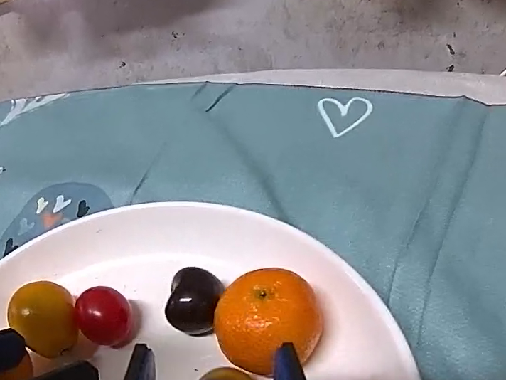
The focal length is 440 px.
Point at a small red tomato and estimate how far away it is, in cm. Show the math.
Position in the image: (102, 313)
Edge pixels: (104, 286), (104, 345)
Size in the image = 345 - 286 = 59 px
Physical size ≈ 2.9 cm
Distance from the camera = focal length · physical size / size in the image = 440 · 2.9 / 59 = 21.6 cm
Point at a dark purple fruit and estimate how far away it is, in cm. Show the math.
Position in the image: (189, 309)
Edge pixels: (184, 333), (202, 269)
Size in the image = √((202 - 184)² + (333 - 269)²) = 66 px
Physical size ≈ 3.1 cm
Distance from the camera = focal length · physical size / size in the image = 440 · 3.1 / 66 = 20.7 cm
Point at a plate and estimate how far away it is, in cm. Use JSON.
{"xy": [134, 248], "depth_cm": 24.2}
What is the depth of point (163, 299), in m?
0.228
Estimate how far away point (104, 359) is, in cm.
21.3
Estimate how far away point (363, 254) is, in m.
0.214
